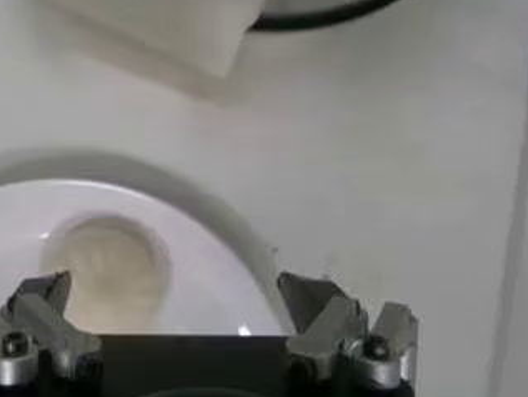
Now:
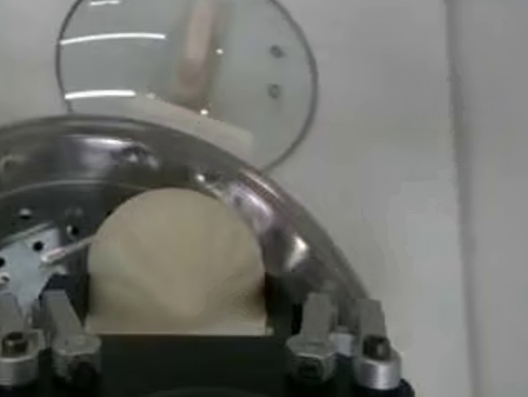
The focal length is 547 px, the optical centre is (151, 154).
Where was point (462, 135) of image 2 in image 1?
out of view
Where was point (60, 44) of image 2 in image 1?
out of view
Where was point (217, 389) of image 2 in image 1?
on the gripper
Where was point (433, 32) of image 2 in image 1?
out of view
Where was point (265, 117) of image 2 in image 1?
out of view
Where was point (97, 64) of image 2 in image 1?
out of view
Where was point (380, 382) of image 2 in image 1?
on the gripper
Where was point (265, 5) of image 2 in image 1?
out of view
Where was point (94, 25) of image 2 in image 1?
out of view
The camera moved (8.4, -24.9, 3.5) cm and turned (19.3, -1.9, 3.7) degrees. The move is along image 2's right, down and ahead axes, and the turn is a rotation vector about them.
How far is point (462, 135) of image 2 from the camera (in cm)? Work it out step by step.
Match in image 1: out of view, so can't triangulate
Estimated depth ≈ 60.4 cm
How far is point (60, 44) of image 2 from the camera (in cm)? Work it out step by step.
Match in image 1: out of view, so can't triangulate
Estimated depth ≈ 58.4 cm
